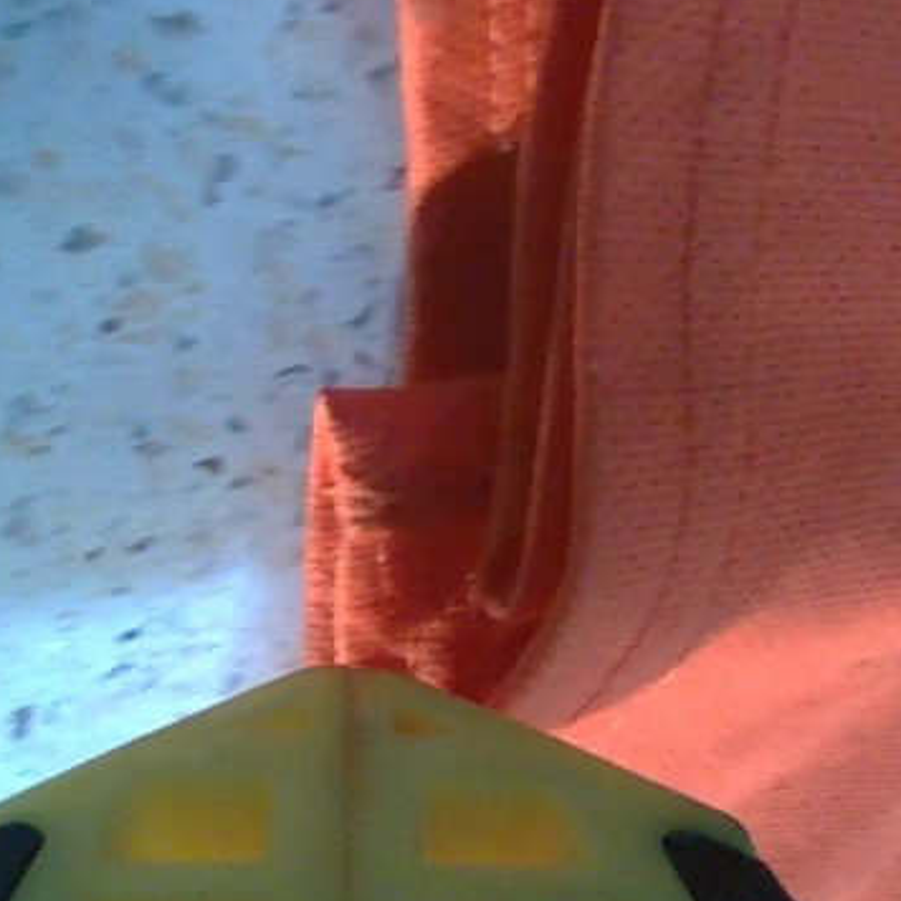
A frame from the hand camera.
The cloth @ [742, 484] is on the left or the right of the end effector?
right
